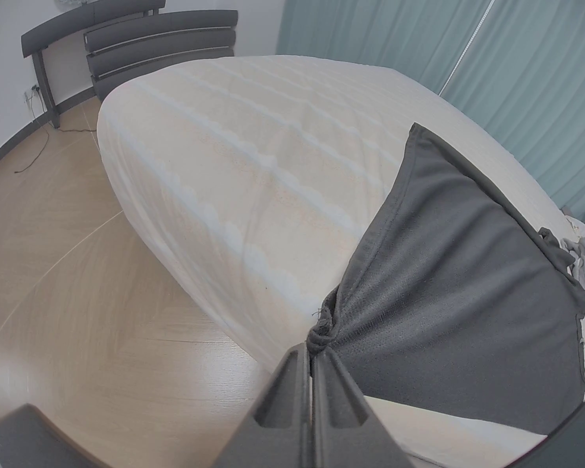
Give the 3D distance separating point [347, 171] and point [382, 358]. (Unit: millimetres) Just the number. 179
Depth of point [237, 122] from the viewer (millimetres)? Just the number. 223
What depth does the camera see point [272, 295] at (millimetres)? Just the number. 143
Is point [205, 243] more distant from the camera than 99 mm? yes
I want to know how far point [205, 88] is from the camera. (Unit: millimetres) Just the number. 270
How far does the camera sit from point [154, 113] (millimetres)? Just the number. 218
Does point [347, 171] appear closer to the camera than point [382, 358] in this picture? no
